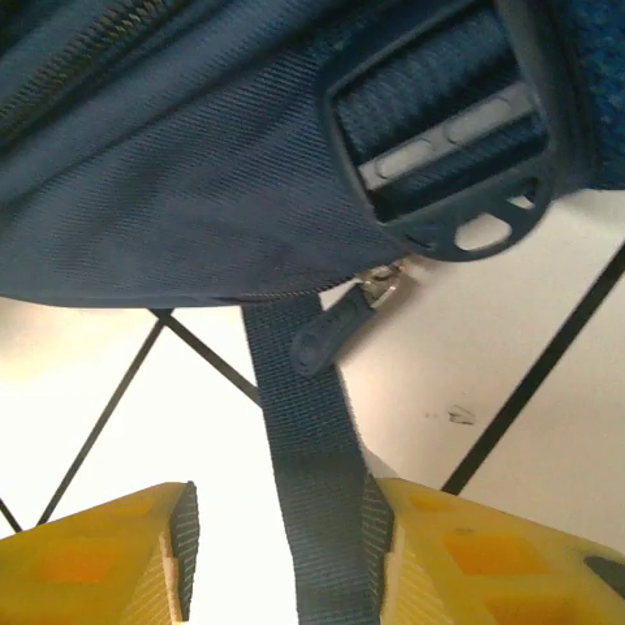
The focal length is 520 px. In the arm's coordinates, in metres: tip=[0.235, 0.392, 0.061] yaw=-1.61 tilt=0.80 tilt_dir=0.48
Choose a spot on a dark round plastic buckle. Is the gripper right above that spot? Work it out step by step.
Dark round plastic buckle: pixel (513, 192)
Going straight down, the gripper lands at: (359, 482)
Gap right in the picture ≈ 0.044 m
Gap up in the picture ≈ 0.051 m
Picture right, in the arm's axes = (cos(yaw), sin(yaw)) = (cos(-1.61), sin(-1.61)) = (-0.039, -0.999)
Picture up, in the arm's axes = (-sin(yaw), cos(yaw)) = (0.999, -0.039)
Move = gap right × picture right + gap up × picture up = 0.044 × (-0.039, -0.999) + 0.051 × (0.999, -0.039) = (0.049, -0.046) m
Target = tip + move = (0.235, 0.392) + (0.049, -0.046) = (0.284, 0.346) m
Distance to move = √(0.049² + (-0.046)²) = 0.067 m
Lined up (within 0.02 m)? 0.067 ≥ 0.02, so no
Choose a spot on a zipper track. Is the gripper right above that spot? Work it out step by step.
Zipper track: pixel (129, 20)
Going straight down, the gripper lands at: (359, 482)
Gap right in the picture ≈ -0.007 m
Gap up in the picture ≈ 0.078 m
Picture right, in the arm's axes = (cos(yaw), sin(yaw)) = (cos(-1.61), sin(-1.61)) = (-0.039, -0.999)
Picture up, in the arm's axes = (-sin(yaw), cos(yaw)) = (0.999, -0.039)
Move = gap right × picture right + gap up × picture up = -0.007 × (-0.039, -0.999) + 0.078 × (0.999, -0.039) = (0.078, 0.004) m
Target = tip + move = (0.235, 0.392) + (0.078, 0.004) = (0.313, 0.396) m
Distance to move = √(0.078² + 0.004²) = 0.078 m
Lined up (within 0.02 m)? 0.078 ≥ 0.02, so no
